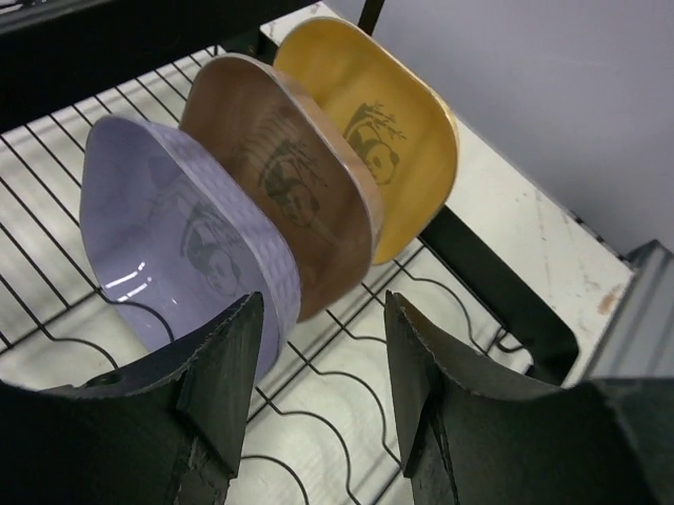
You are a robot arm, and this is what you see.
Operator: Estimate the distance from the camera to the spot at pixel x=142, y=295.
(A) 0.801 metres
(B) 0.385 metres
(C) 0.555 metres
(D) 0.266 metres
Robot: D
Operator: how much further is the spot at pixel x=523, y=277 than the spot at pixel x=225, y=382 from the cam
(A) 1.050 metres
(B) 2.037 metres
(C) 0.279 metres
(D) 0.542 metres
Robot: C
Operator: Quick one: the spot at pixel x=639, y=459 nearer the lens than the spot at pixel x=563, y=188?
(A) No
(B) Yes
Robot: B
Operator: So how far away from us is the spot at pixel x=401, y=40 in this picture?
(A) 0.224 metres
(B) 0.485 metres
Robot: B
Operator: If I drew a straight line from the spot at pixel x=142, y=295 to the spot at pixel x=401, y=40, how long would it be?
(A) 0.261 metres
(B) 1.007 metres
(C) 0.410 metres
(D) 0.642 metres
Robot: C
Operator: Distance between the spot at pixel x=225, y=382 and the spot at pixel x=563, y=188 please
(A) 0.464 metres
(B) 0.230 metres
Robot: A
